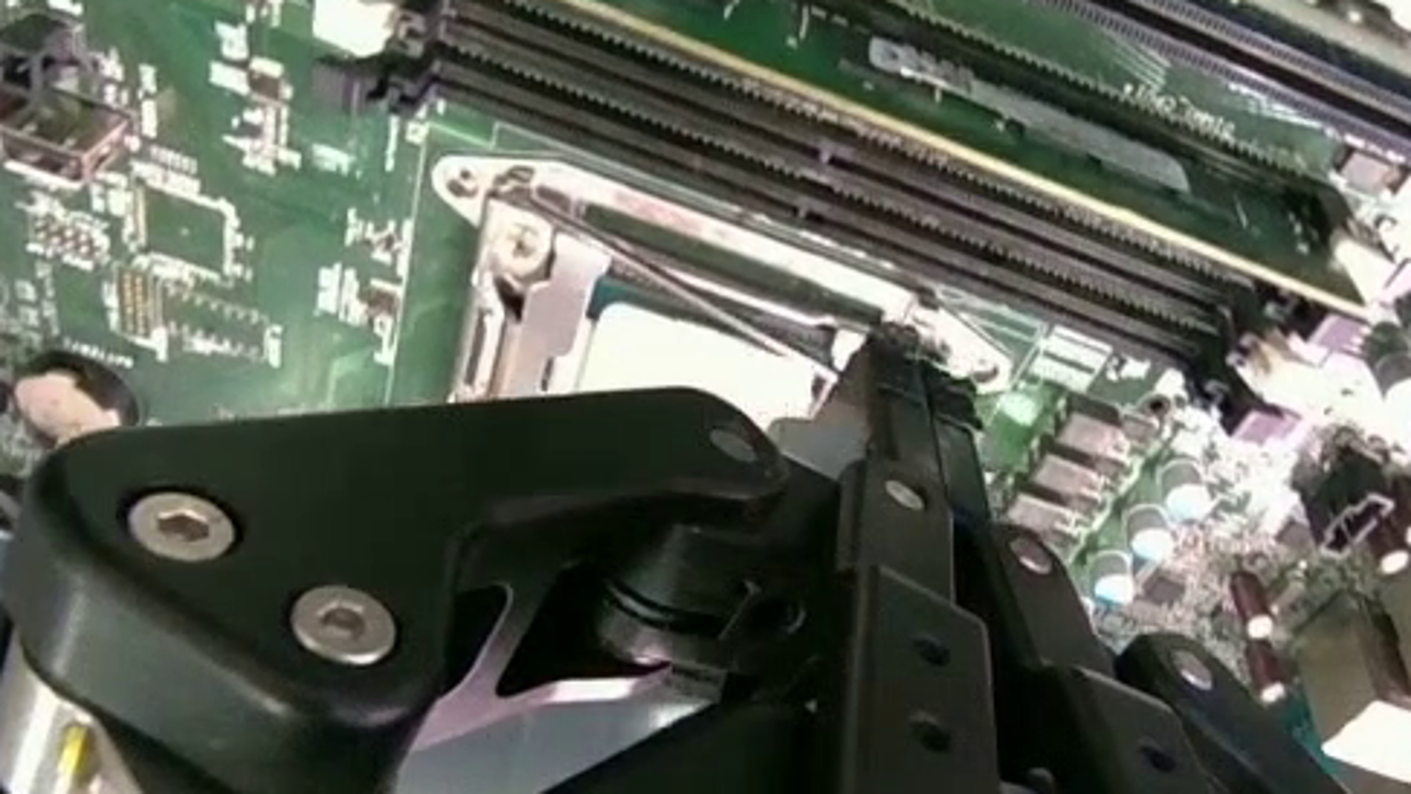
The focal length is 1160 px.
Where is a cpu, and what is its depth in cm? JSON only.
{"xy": [673, 340], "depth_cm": 19.7}
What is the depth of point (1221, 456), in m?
0.213
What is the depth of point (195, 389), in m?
0.225
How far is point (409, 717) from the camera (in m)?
0.071
